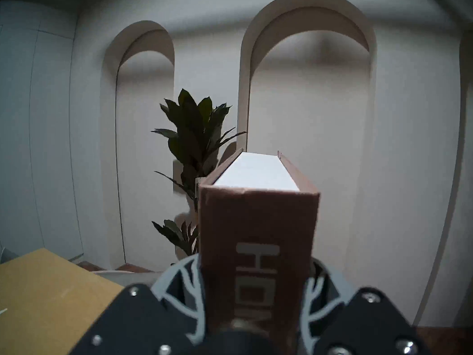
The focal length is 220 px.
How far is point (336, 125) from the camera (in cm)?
137.1
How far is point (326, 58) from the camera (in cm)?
131.7
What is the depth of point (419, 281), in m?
1.192
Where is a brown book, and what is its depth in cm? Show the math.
Location: (258, 204)
Opposite edges: (200, 249), (310, 262)
Span in the image = sqrt((310 - 200)**2 + (262 - 249)**2) = 111 px
Physical span ~ 4.4 cm
Depth = focal length * physical span / span in the image = 220 * 4.4 / 111 = 8.7 cm
